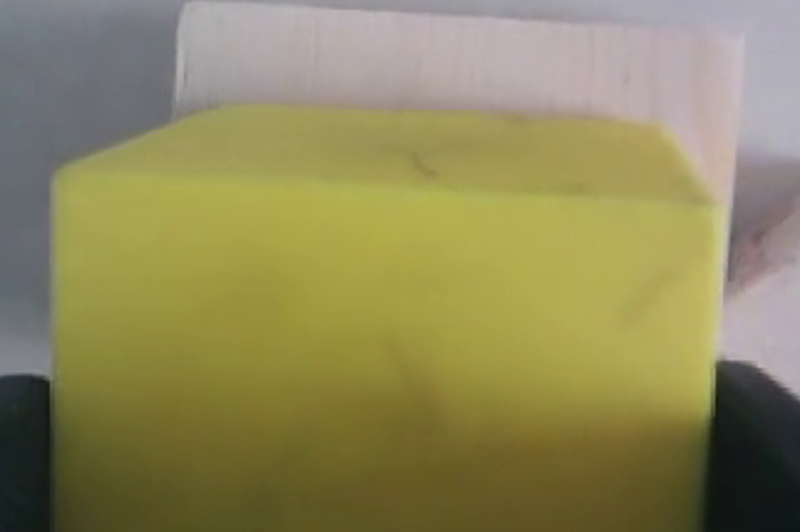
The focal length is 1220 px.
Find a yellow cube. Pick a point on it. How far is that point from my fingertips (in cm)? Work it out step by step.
Where the fingertips would meet: pixel (372, 465), depth ≈ 12.0 cm
Yellow cube: pixel (386, 381), depth ≈ 10.1 cm
Forward = object depth - fingertip depth = 10.1 - 12.0 = -1.9 cm
Right of the fingertips ≈ 0.1 cm
Down from the fingertips ≈ -1.2 cm
Straight-line distance = √(forward² + right² + down²) = √((-1.9)² + 0.1² + (-1.2)²) = 2.2 cm
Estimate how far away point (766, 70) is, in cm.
23.8
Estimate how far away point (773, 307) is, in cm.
20.3
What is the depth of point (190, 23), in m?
0.177
